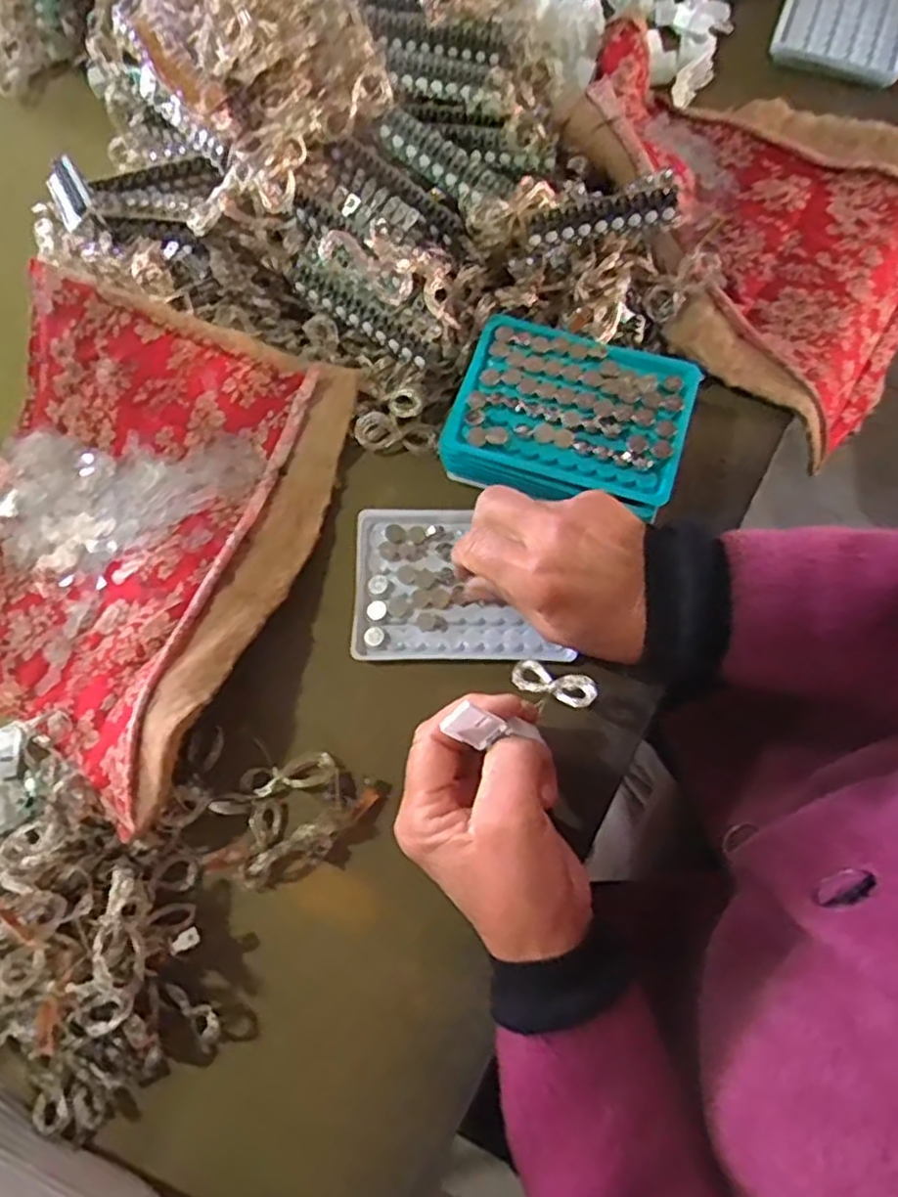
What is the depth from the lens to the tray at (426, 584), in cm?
43.1
